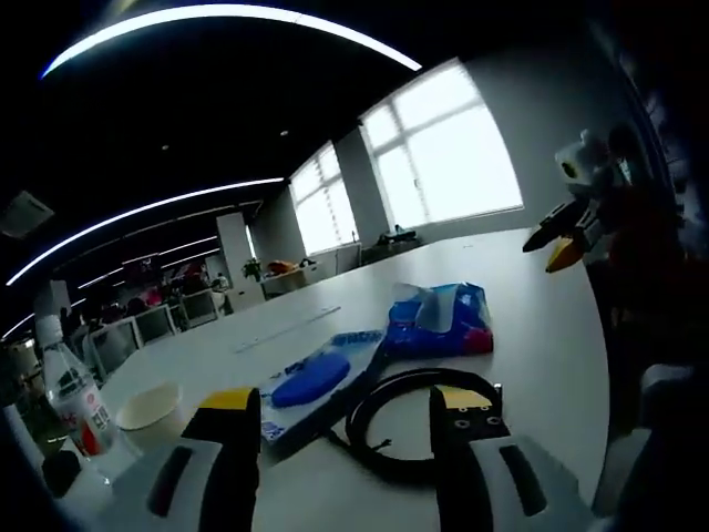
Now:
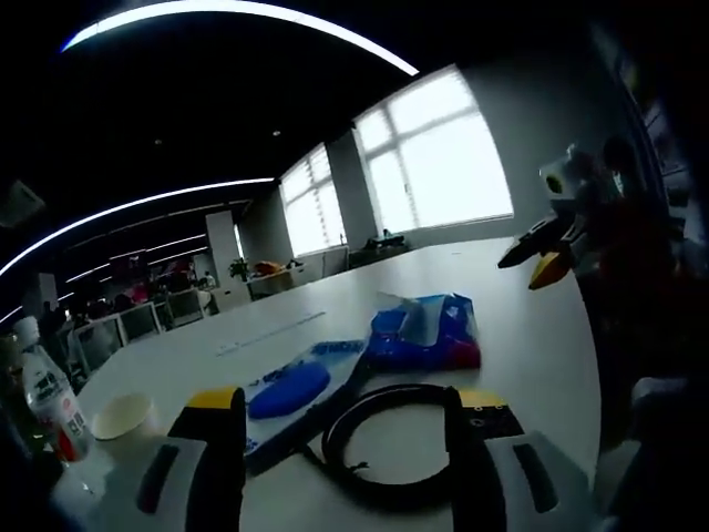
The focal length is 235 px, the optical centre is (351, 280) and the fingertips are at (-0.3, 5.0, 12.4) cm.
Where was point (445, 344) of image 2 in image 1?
[460, 330]
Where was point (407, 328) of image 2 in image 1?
[422, 316]
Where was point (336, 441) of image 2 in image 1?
[358, 424]
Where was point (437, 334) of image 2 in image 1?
[451, 321]
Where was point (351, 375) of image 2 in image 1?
[370, 363]
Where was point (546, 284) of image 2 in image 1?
[562, 267]
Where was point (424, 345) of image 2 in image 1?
[440, 331]
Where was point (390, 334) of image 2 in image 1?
[407, 323]
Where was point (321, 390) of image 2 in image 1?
[342, 378]
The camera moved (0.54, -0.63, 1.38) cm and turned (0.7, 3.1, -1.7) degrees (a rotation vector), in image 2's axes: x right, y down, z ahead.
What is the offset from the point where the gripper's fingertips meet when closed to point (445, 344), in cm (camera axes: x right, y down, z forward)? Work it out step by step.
Same point in image 1: (460, 330)
Lens distortion: small
Without the rotation = (460, 330) rotated by (-0.7, -3.1, 1.7) degrees = (444, 335)
Disparity in y = 335 - 344 = -9 px, too small to triangulate
Estimated depth ≈ 23.5 cm
Right of the camera ≈ 10.3 cm
Down from the camera ≈ 6.9 cm
Offset = (right, down, depth) - fingertips = (10.3, 6.9, 23.5) - (-0.3, 5.0, 12.4) = (10.6, 1.9, 11.1) cm
If I closed now, would that point be between the fingertips? no
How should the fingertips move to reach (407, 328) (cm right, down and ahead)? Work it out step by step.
Same point in image 1: (422, 316)
Lens distortion: small
Without the rotation = (422, 316) rotated by (-0.7, -3.1, 1.7) degrees = (407, 320)
Disparity in y = 320 - 328 = -8 px, too small to triangulate
Estimated depth ≈ 26.9 cm
Right of the camera ≈ 6.6 cm
Down from the camera ≈ 5.7 cm
Offset = (right, down, depth) - fingertips = (6.6, 5.7, 26.9) - (-0.3, 5.0, 12.4) = (6.9, 0.7, 14.5) cm
If I closed now, would that point be between the fingertips? no
